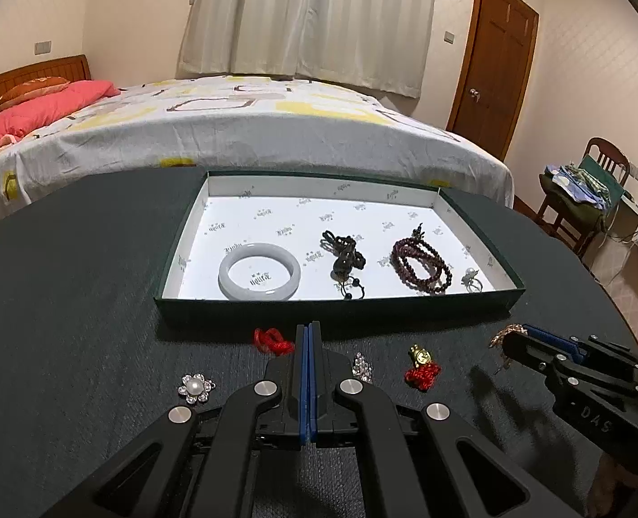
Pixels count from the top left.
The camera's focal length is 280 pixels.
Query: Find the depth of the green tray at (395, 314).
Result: 19.9 centimeters.
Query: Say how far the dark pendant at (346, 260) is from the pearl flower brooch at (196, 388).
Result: 16.0 centimeters.
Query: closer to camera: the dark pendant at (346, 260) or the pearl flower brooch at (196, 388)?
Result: The pearl flower brooch.
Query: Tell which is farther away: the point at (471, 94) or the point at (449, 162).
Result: The point at (471, 94).
